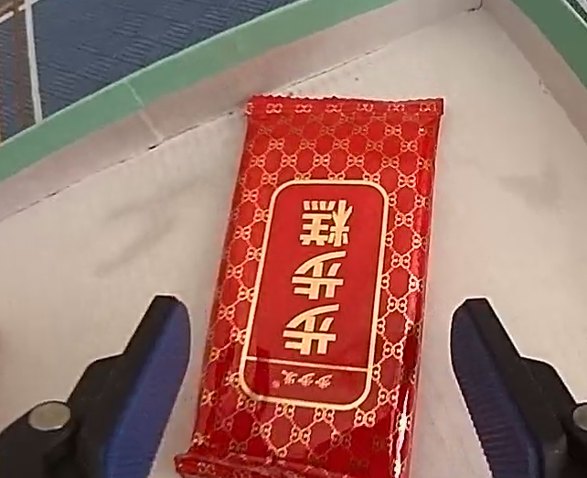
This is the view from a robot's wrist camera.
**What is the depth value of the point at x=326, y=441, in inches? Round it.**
~5 in.

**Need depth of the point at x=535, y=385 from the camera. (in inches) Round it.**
~3 in.

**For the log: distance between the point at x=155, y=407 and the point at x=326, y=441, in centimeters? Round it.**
~5 cm.

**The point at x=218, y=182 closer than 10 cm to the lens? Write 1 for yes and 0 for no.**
0

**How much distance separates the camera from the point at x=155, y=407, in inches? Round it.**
~4 in.

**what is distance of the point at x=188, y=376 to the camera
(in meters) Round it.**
~0.16 m.

